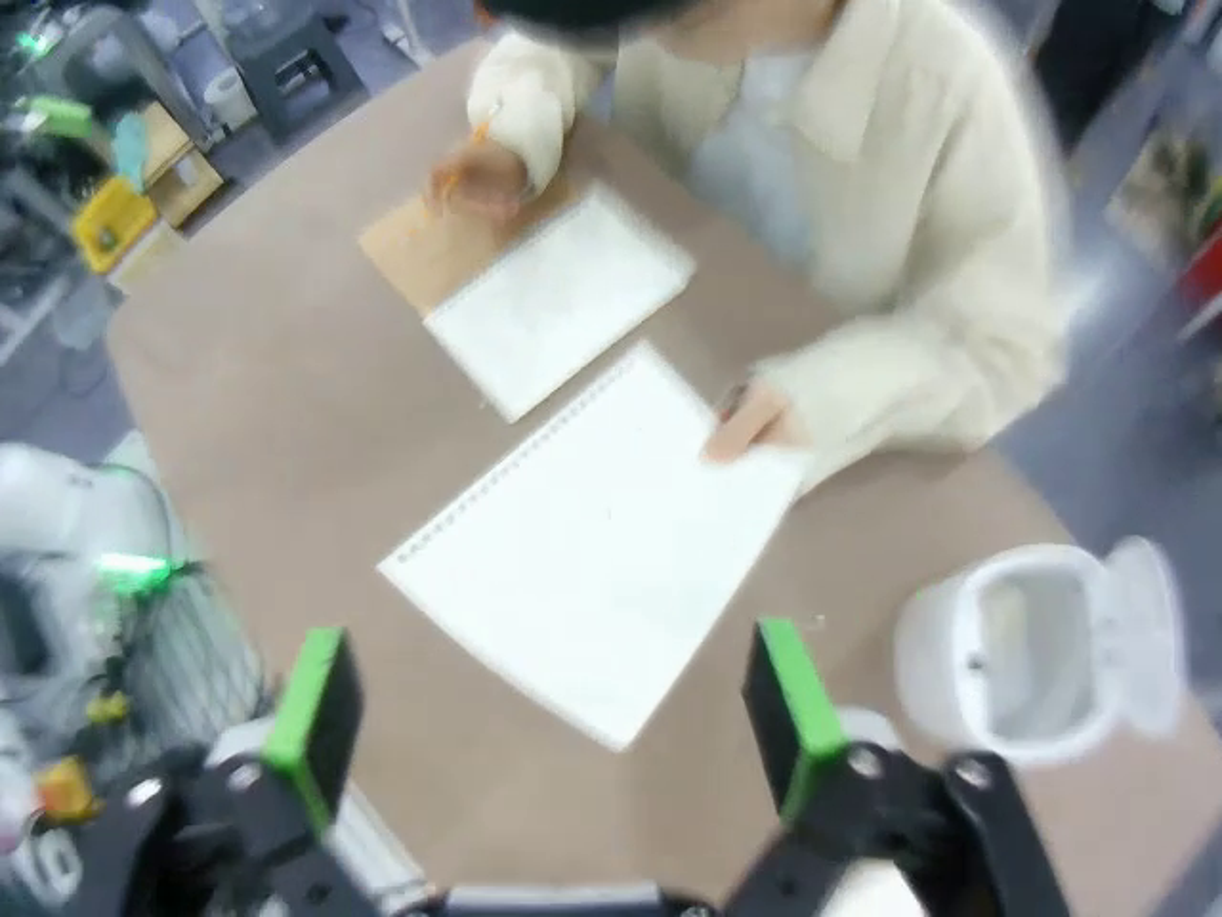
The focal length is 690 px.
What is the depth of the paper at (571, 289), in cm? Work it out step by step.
Physical span ~ 21.4 cm
Endpoints: (467, 372), (650, 227)
Span in pixels = sqrt((650 - 467)**2 + (372 - 227)**2) = 233 px
Depth = focal length * physical span / span in pixels = 690 * 21.4 / 233 = 63.4 cm
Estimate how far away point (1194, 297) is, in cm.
143.9
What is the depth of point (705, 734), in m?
0.492
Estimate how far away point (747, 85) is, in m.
0.534
